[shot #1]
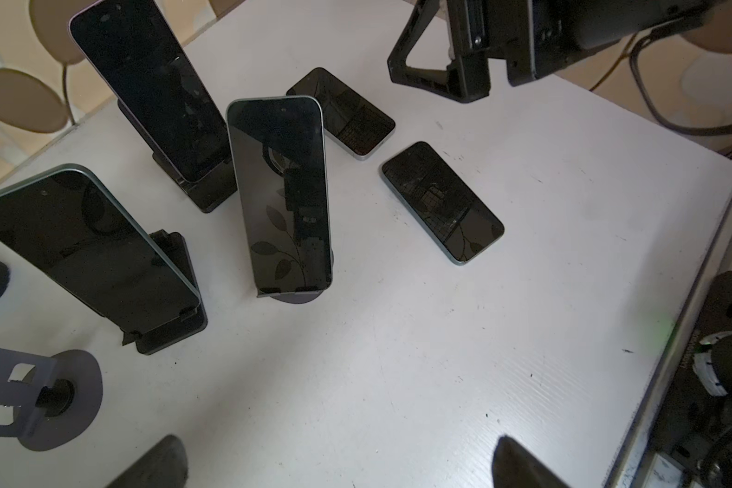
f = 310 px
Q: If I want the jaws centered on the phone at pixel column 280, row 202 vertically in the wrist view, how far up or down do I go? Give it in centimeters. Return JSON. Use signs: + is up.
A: {"up_cm": 2.5}
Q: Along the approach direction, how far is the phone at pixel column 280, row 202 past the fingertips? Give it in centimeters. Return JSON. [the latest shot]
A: {"value_cm": 19.1}
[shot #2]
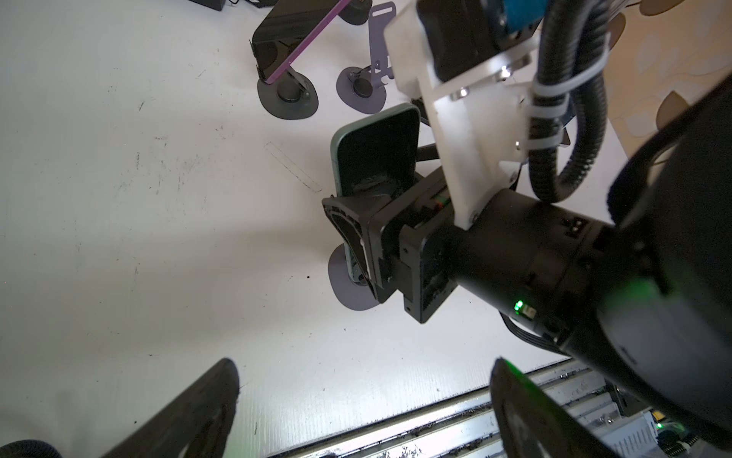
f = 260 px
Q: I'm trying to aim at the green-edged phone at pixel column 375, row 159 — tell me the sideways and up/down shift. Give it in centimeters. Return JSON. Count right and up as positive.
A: {"right_cm": 0.9, "up_cm": 4.8}
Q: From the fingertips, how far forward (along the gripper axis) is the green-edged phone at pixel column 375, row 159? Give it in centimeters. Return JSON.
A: {"value_cm": 11.8}
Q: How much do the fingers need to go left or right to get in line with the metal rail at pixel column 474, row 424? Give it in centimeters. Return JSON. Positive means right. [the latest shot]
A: {"right_cm": 13.3}
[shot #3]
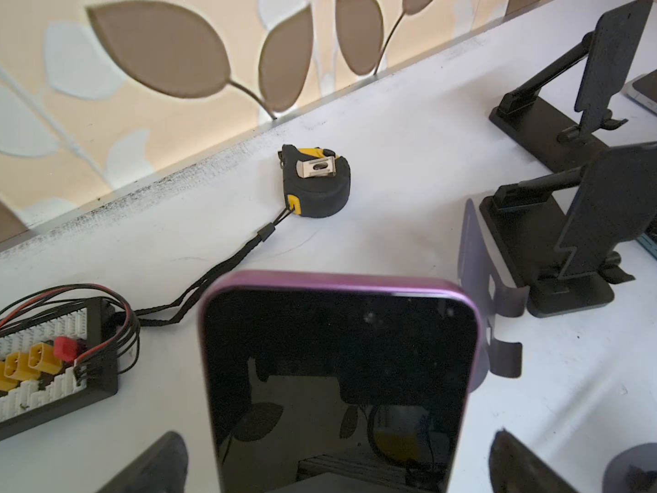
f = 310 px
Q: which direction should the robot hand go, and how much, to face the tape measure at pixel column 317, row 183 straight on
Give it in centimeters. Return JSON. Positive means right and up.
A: {"right_cm": -1.6, "up_cm": 3.4}
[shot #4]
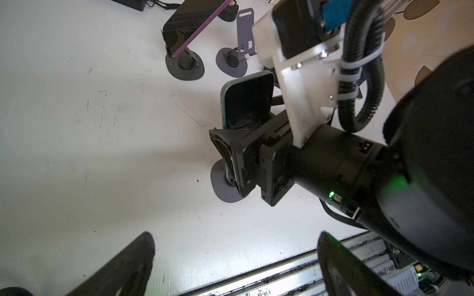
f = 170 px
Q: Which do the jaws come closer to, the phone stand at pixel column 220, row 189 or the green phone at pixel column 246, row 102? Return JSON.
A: {"value": "green phone"}
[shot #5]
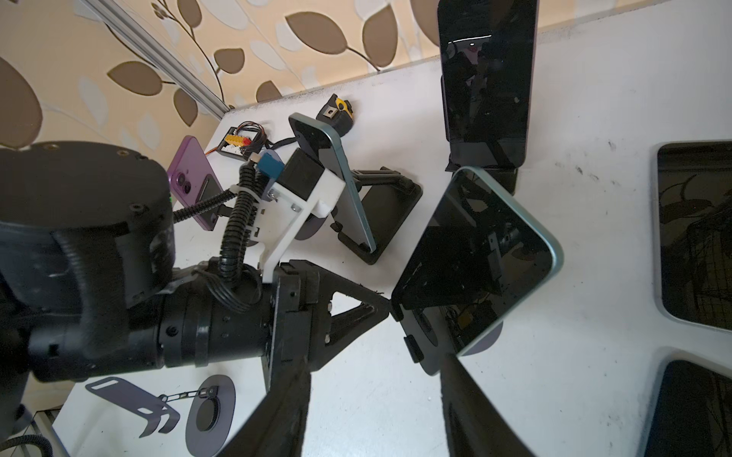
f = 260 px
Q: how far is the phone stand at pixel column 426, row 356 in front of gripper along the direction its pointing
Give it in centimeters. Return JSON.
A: {"value_cm": 7.3}
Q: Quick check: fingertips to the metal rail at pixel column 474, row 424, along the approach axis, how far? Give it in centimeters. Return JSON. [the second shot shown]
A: {"value_cm": 11.1}
